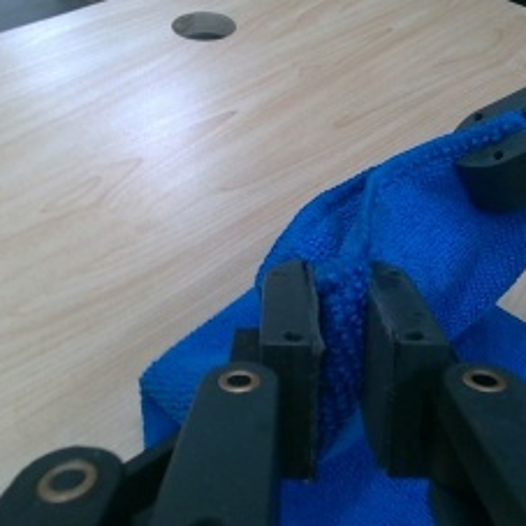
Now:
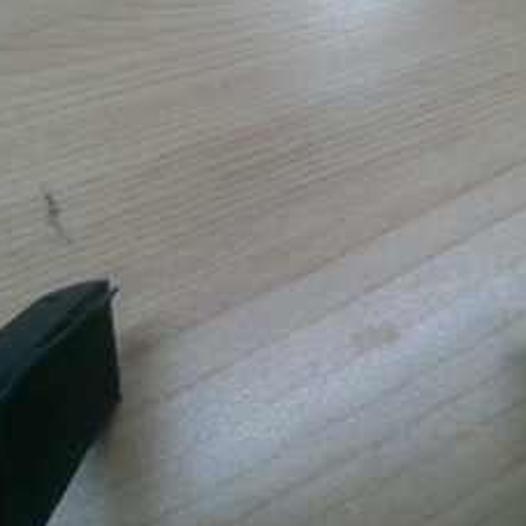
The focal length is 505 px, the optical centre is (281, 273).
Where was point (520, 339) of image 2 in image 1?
out of view
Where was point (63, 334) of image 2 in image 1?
on the gripper
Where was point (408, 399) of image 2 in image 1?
out of view
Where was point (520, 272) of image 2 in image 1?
out of view
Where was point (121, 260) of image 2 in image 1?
out of view
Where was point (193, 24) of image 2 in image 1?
out of view
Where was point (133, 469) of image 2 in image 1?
out of view
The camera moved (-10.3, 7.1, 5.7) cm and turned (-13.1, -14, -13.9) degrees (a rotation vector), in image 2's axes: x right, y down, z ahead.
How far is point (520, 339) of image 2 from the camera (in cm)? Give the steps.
Same point in image 1: out of view, so can't triangulate
Estimated depth ≈ 10.3 cm
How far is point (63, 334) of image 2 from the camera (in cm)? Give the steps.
Same point in image 1: it moves with the camera, so can't triangulate
Estimated depth ≈ 7.2 cm
